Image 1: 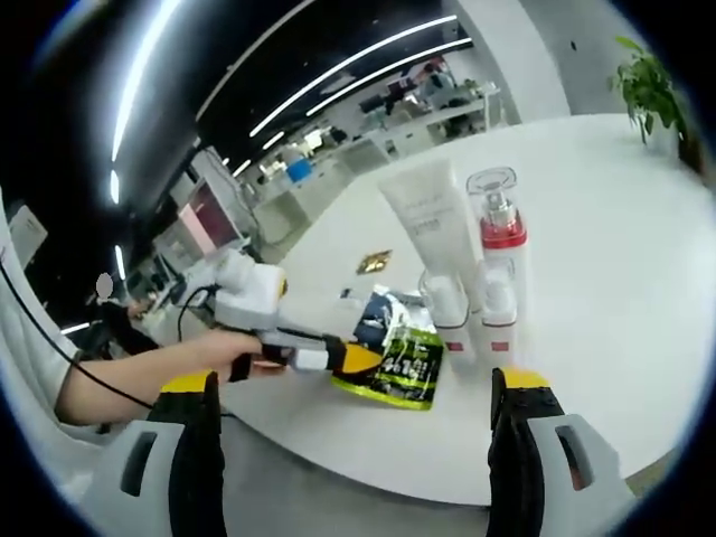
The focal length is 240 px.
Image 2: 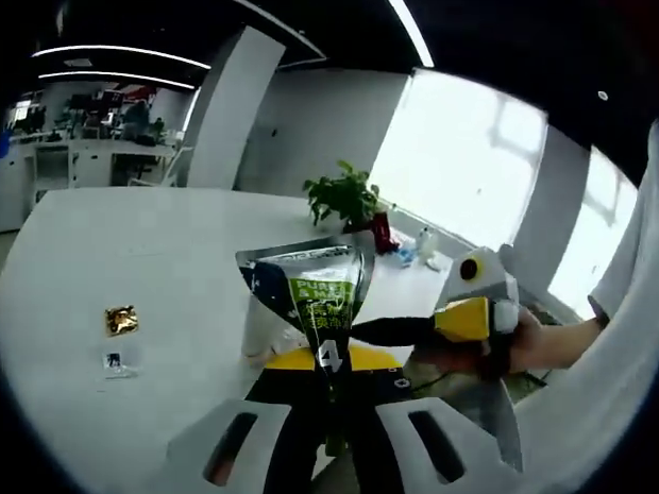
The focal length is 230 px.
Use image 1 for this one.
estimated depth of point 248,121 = 143.4 inches
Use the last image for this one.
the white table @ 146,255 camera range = 16.1 inches
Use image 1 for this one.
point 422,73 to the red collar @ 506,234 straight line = 184.7 inches
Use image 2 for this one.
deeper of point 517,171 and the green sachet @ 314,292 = Point 517,171
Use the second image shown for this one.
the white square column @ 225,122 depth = 90.2 inches
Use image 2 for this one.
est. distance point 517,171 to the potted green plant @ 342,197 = 82.0 inches
